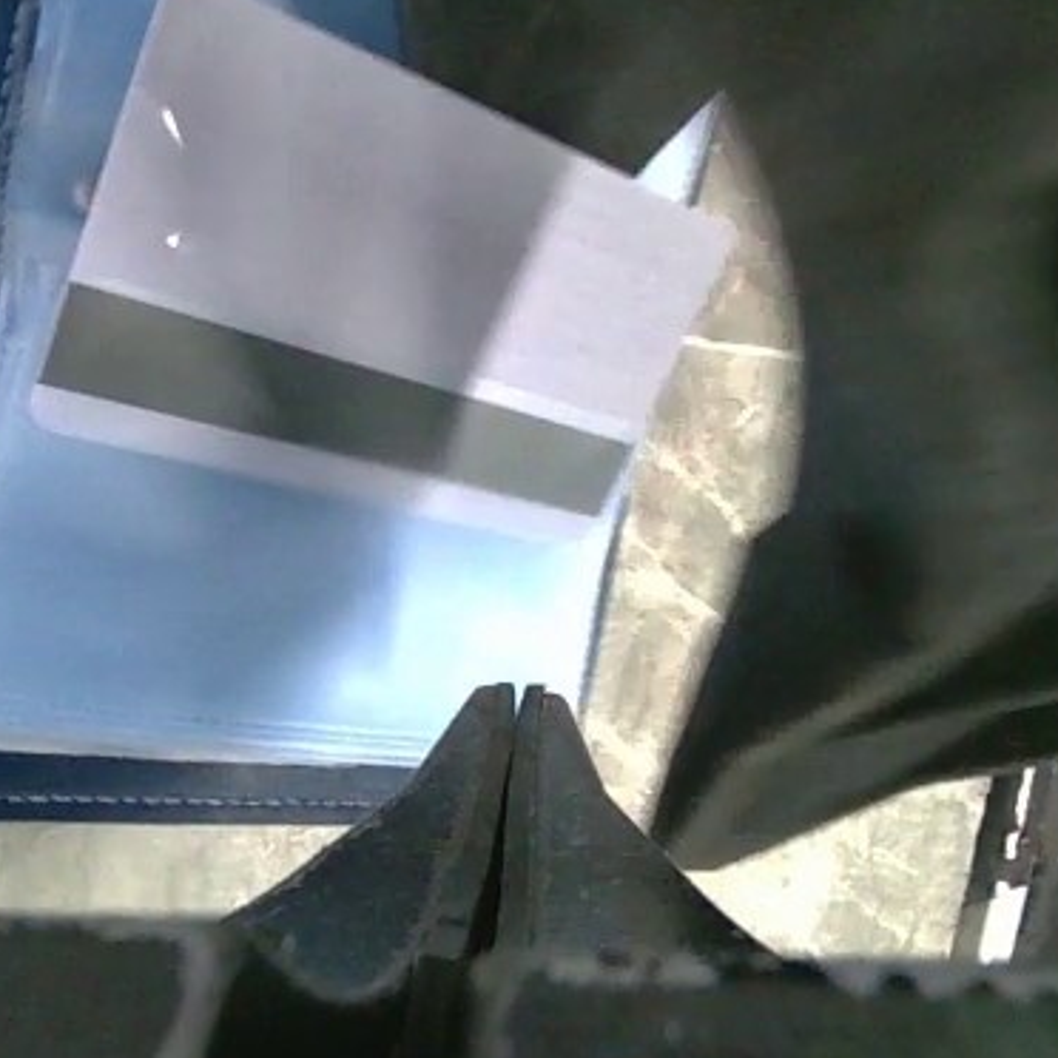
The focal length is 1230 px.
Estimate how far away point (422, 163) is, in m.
0.156
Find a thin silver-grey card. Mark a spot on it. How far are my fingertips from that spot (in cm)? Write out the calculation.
Where the fingertips would meet: at (523, 717), depth ≈ 14.9 cm
Thin silver-grey card: at (379, 308), depth ≈ 16.1 cm
Forward = object depth - fingertip depth = 16.1 - 14.9 = 1.2 cm
Right of the fingertips ≈ -1.9 cm
Down from the fingertips ≈ -5.2 cm
Distance = √(forward² + right² + down²) = √(1.2² + (-1.9)² + (-5.2)²) = 5.7 cm
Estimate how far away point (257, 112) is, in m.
0.146
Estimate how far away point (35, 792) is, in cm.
16.3
